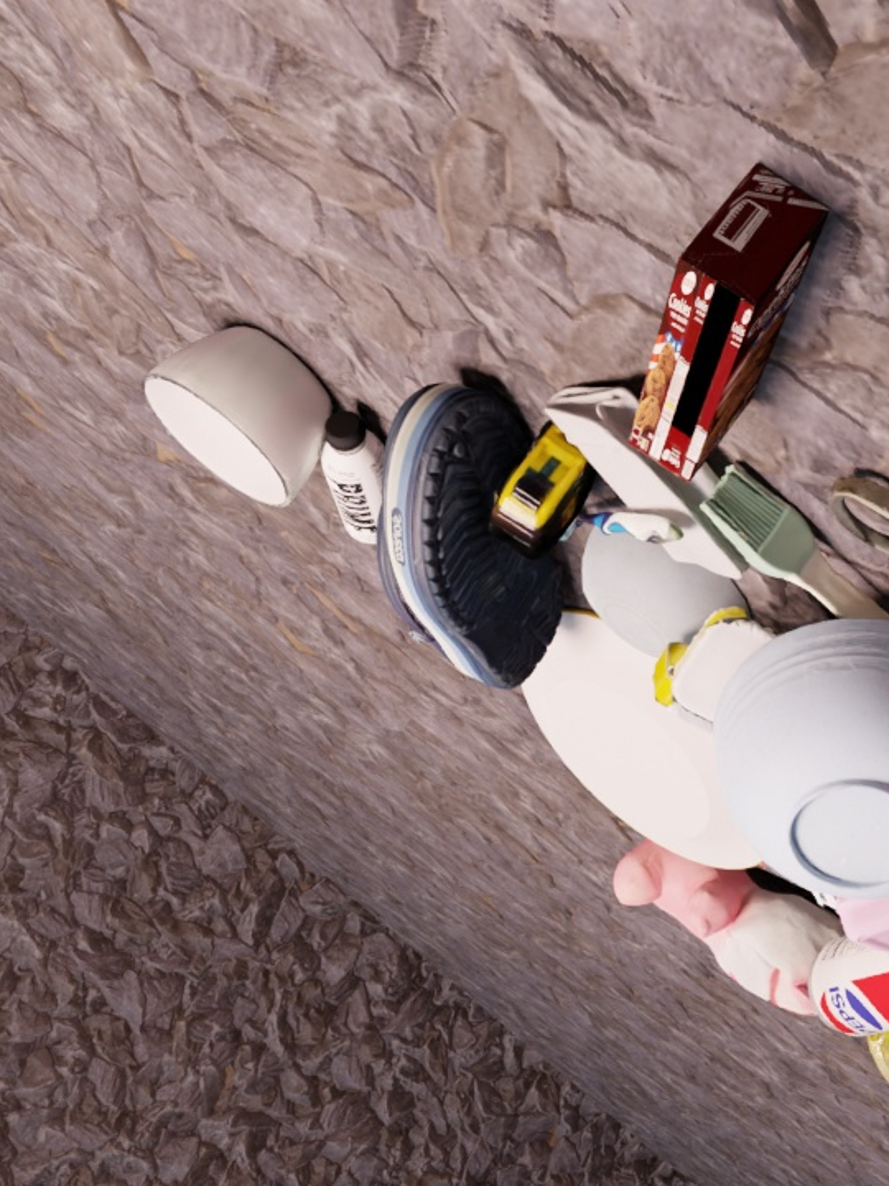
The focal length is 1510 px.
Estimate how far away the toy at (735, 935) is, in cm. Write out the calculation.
Endpoints: (616, 864), (815, 963)
Physical size ~ 17.4 cm
Apparent size = sqrt((815 - 616)**2 + (963 - 864)**2) = 222 px
Distance from the camera = focal length * physical size / apparent size = 1510 * 17.4 / 222 = 118.4 cm
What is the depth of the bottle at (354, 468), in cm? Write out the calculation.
Endpoints: (349, 410), (352, 538)
Physical size ~ 8.2 cm
Apparent size = sqrt((352 - 349)**2 + (538 - 410)**2) = 128 px
Distance from the camera = focal length * physical size / apparent size = 1510 * 8.2 / 128 = 96.7 cm
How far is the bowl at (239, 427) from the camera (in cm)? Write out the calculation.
Endpoints: (164, 358), (307, 480)
Physical size ~ 11.8 cm
Apparent size = sqrt((307 - 164)**2 + (480 - 358)**2) = 188 px
Distance from the camera = focal length * physical size / apparent size = 1510 * 11.8 / 188 = 94.8 cm
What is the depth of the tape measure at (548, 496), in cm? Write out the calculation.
Endpoints: (575, 446), (512, 540)
Physical size ~ 6.0 cm
Apparent size = sqrt((575 - 512)**2 + (540 - 446)**2) = 113 px
Distance from the camera = focal length * physical size / apparent size = 1510 * 6.0 / 113 = 80.2 cm
